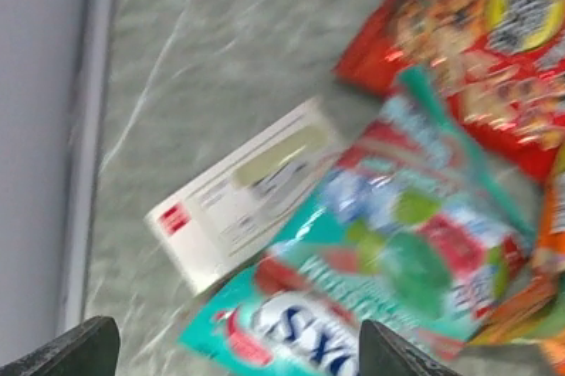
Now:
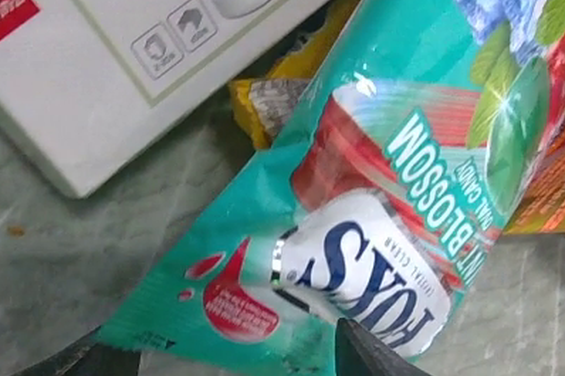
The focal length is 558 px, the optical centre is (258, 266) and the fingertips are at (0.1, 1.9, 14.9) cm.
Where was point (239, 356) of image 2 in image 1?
[253, 373]
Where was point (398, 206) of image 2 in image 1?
[328, 303]
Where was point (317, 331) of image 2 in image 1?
[295, 369]
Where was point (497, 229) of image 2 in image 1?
[437, 332]
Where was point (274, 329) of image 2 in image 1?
[269, 362]
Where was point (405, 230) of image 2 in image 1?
[338, 317]
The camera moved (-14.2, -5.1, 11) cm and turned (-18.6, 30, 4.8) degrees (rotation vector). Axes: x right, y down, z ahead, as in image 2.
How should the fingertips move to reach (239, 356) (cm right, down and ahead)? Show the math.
In image 1: (253, 373)
Lens distortion: small
Corrected for the turn = (253, 373) rotated by (18.6, -30, -4.8) degrees = (-69, 202)
Disparity in x = -69 − 239 = -308 px
Pixels from centre = -69 − 258 = -327 px
Depth = (focal length × move right − pixels from centre × move ahead) / disparity = (558 × (-14.2) − (-327) × 11) / (-308) = (-7923.6 − (-3597)) / (-308) = -4326.6 / (-308) = 14.0 cm
Right of the camera = (x − centre x) × depth / focal length = (239 − 258) × 14.0 / 558 = -0.5 cm
Down from the camera = (y − centre y) × depth / focal length = (356 − 266) × 14.0 / 558 = 2.3 cm
Offset = (right, down, depth) − fingertips = (-0.5, 2.3, 14.0) − (0.1, 1.9, 14.9) = (-0.6, 0.4, -0.9) cm
Between the fingers? yes
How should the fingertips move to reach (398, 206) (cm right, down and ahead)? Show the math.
In image 1: (328, 303)
Lens distortion: small
Corrected for the turn = (328, 303) rotated by (18.6, -30, -4.8) degrees = (12, 117)
Disparity in x = 12 − 398 = -386 px
Pixels from centre = 12 − 258 = -246 px
Depth = (focal length × move right − pixels from centre × move ahead) / disparity = (558 × (-14.2) − (-246) × 11) / (-386) = (-7923.6 − (-2706)) / (-386) = -5217.6 / (-386) = 13.5 cm
Right of the camera = (x − centre x) × depth / focal length = (398 − 258) × 13.5 / 558 = 3.4 cm
Down from the camera = (y − centre y) × depth / focal length = (206 − 266) × 13.5 / 558 = -1.5 cm
Offset = (right, down, depth) − fingertips = (3.4, -1.5, 13.5) − (0.1, 1.9, 14.9) = (3.3, -3.4, -1.4) cm
Between the fingers? no
